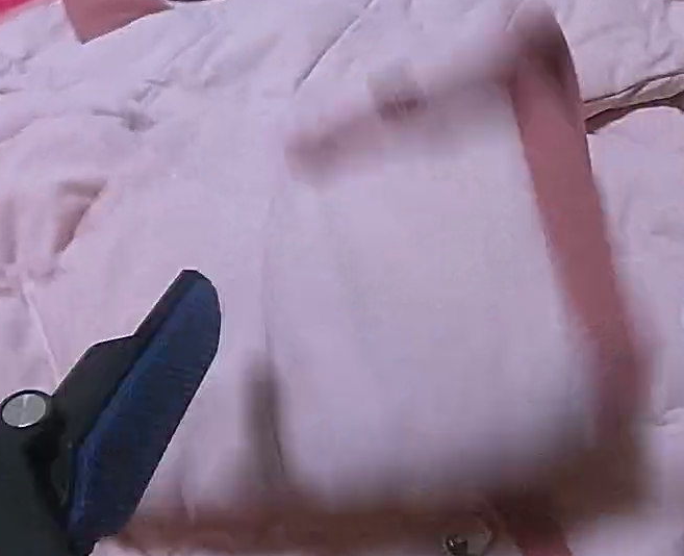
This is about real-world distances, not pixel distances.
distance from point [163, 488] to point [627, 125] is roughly 24 cm
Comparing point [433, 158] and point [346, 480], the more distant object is point [433, 158].
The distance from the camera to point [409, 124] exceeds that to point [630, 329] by 5 cm.
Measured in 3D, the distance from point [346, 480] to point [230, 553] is 4 cm.
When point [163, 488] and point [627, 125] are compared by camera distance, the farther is point [627, 125].
